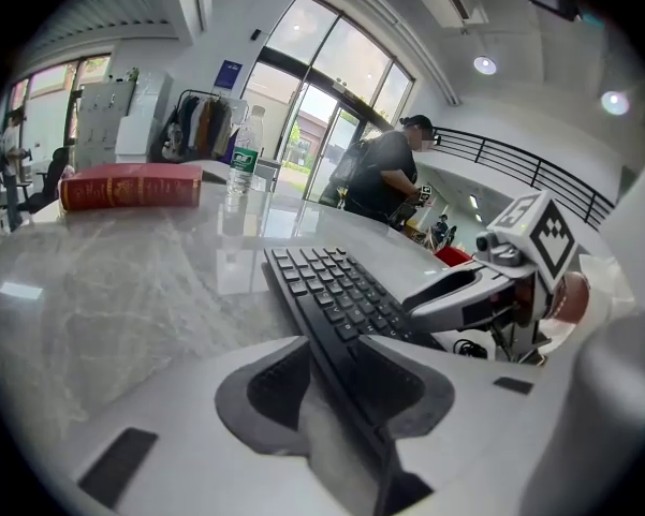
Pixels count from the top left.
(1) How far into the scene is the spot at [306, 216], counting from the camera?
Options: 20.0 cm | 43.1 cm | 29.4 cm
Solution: 43.1 cm
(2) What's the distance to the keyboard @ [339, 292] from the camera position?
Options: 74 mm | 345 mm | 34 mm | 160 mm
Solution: 160 mm
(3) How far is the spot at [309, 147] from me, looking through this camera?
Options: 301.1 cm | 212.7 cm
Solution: 301.1 cm
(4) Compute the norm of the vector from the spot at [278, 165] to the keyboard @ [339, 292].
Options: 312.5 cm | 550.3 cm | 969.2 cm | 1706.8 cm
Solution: 312.5 cm
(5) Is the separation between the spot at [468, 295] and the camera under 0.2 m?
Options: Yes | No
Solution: Yes
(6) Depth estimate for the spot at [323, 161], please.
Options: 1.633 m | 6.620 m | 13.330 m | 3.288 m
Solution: 3.288 m
